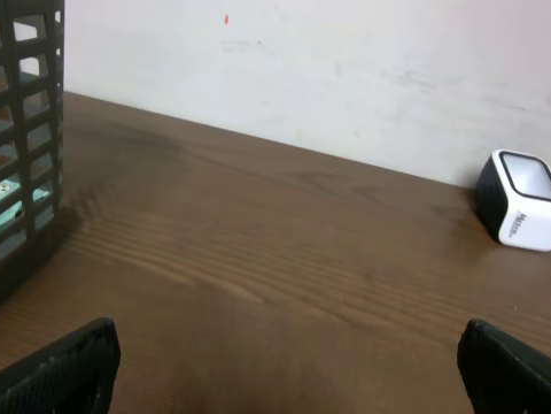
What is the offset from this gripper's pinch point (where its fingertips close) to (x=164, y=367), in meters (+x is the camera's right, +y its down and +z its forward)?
(-0.078, 0.076, 0.161)

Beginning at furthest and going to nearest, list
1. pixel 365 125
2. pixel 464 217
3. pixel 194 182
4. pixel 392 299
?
pixel 365 125
pixel 464 217
pixel 194 182
pixel 392 299

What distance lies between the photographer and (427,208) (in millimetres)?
507

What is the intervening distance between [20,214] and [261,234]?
21.3 cm

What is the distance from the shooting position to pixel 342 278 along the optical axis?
362 millimetres

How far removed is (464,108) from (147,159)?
445 mm

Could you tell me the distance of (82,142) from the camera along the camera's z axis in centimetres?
49.3

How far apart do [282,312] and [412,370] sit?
4.42 inches

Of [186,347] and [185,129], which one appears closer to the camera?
[186,347]

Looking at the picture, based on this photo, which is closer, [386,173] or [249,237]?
[249,237]

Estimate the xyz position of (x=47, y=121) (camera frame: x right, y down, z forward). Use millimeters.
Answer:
(-151, -57, 251)

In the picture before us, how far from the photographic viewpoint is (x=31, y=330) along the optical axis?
262 mm

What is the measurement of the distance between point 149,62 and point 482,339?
2.001 ft

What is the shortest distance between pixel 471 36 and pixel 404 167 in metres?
0.20

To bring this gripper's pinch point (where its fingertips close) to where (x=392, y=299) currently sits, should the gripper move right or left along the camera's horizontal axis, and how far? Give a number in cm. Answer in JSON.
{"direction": "right", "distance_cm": 10.9}

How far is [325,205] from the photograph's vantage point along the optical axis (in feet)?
1.54

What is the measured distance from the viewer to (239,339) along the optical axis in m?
0.28

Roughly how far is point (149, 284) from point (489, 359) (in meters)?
0.28

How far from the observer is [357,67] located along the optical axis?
526 mm

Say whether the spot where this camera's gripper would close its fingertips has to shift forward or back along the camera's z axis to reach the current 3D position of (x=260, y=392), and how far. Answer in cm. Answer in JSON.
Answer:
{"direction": "forward", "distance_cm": 15.8}

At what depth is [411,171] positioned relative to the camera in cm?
58.9

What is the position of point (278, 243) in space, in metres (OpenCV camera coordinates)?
(0.003, 0.038, 0.391)

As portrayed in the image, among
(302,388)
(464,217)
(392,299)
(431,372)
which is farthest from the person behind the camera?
(464,217)

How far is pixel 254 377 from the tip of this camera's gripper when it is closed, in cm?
18.8

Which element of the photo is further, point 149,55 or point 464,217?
point 149,55

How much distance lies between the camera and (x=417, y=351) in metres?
0.30

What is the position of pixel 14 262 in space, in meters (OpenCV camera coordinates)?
(-0.187, 0.040, 0.270)
